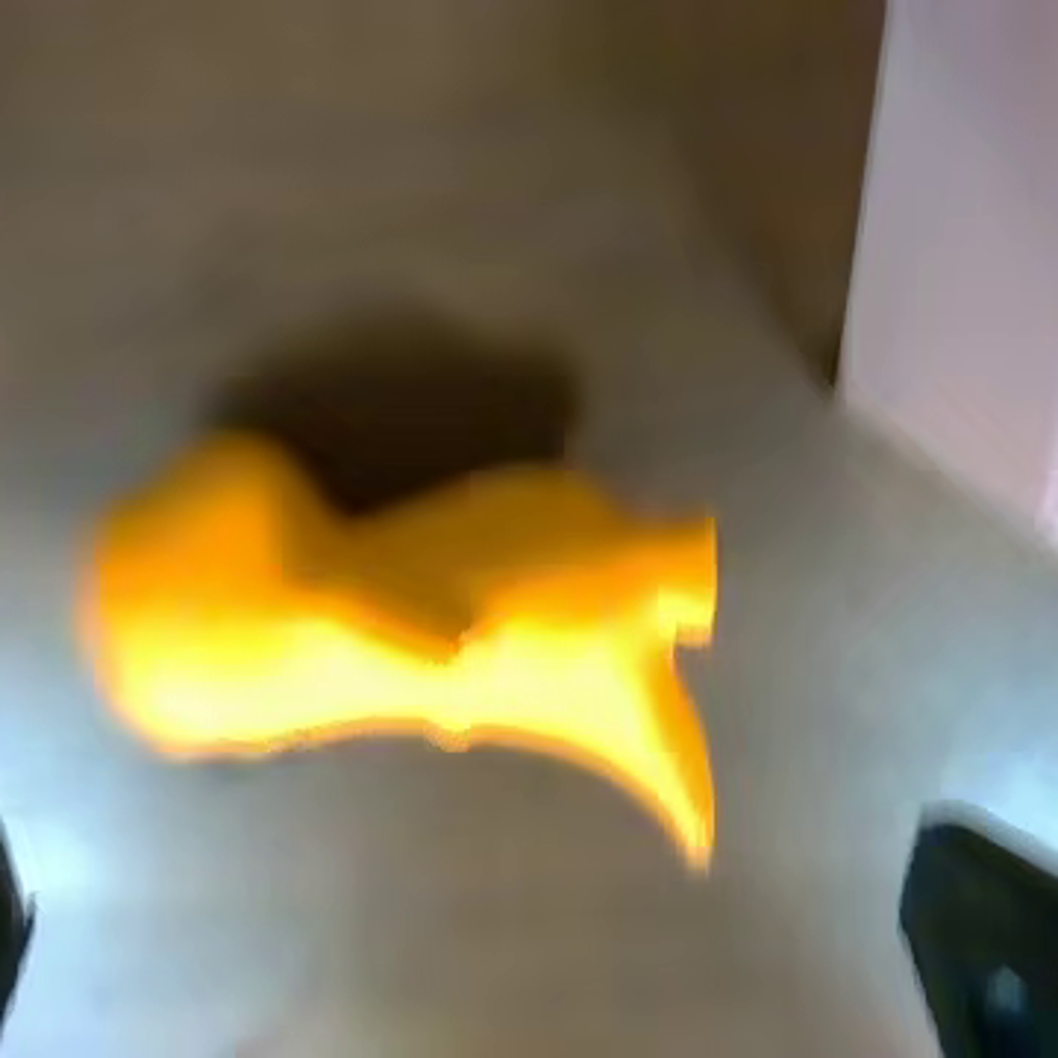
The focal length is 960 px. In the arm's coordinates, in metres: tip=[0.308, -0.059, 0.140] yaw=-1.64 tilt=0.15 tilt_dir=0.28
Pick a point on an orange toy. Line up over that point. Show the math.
Orange toy: pixel (465, 618)
Spot straight below the gripper: (498, 539)
Error right in the picture ≈ -0.006 m
Error up in the picture ≈ -0.012 m
Picture right, in the arm's axes = (cos(yaw), sin(yaw)) = (cos(-1.64), sin(-1.64)) = (-0.069, -0.998)
Picture up, in the arm's axes = (-sin(yaw), cos(yaw)) = (0.998, -0.069)
Move = error right × picture right + error up × picture up = -0.006 × (-0.069, -0.998) + (-0.012) × (0.998, -0.069) = (-0.012, 0.007) m
Goal = tip + move = (0.308, -0.059) + (-0.012, 0.007) = (0.296, -0.052) m
Length of the move = √((-0.012)² + 0.007²) = 0.014 m
Already lined up (within 0.02 m)? 0.014 < 0.02, so yes
